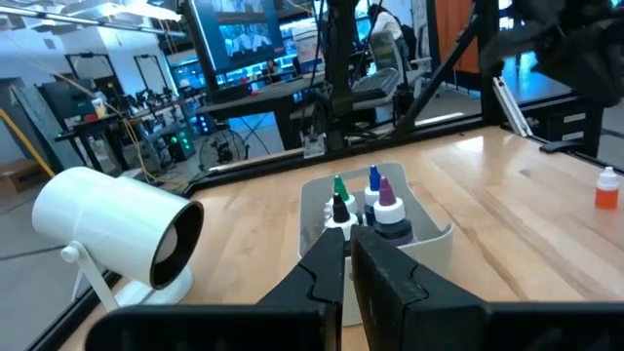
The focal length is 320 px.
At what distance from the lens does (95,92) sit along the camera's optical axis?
12.593ft

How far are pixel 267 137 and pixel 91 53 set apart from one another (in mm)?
2948

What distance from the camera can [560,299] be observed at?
278mm

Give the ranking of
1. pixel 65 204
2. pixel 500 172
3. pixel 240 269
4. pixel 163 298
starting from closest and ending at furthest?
pixel 65 204 < pixel 163 298 < pixel 240 269 < pixel 500 172

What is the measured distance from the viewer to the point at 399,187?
1.424ft

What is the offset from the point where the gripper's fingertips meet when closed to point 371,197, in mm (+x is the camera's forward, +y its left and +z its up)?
(209, -48, 1)

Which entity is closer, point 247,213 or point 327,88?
point 247,213

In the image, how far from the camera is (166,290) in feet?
1.326

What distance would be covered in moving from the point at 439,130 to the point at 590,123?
35.3 cm

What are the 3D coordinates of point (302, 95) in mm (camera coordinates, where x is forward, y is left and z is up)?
(1167, 44, 310)

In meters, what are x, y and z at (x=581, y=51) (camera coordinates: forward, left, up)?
(0.293, -0.250, 0.120)

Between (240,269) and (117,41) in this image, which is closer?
(240,269)

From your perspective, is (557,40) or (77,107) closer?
(557,40)

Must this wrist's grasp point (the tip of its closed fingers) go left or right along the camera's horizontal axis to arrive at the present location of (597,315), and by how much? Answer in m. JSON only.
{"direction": "right", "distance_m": 0.022}

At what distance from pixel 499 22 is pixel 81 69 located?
503.4 cm

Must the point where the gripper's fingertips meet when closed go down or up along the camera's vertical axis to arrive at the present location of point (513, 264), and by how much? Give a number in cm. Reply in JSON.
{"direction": "down", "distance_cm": 7.0}

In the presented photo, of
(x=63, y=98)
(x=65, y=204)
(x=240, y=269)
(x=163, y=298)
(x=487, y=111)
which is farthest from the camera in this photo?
(x=63, y=98)

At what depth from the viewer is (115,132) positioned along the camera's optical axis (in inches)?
157.30

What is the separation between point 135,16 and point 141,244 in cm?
529.6

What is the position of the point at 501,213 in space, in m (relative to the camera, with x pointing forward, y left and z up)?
(0.413, -0.246, -0.045)

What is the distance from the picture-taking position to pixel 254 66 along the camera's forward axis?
4.867ft

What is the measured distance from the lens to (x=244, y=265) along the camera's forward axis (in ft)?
1.444

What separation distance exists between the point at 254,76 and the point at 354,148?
916 mm

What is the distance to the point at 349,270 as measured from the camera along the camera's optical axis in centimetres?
26.3

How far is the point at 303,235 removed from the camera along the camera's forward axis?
0.345m

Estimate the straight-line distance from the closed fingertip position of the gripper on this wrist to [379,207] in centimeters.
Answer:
18.2

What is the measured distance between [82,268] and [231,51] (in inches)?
46.49
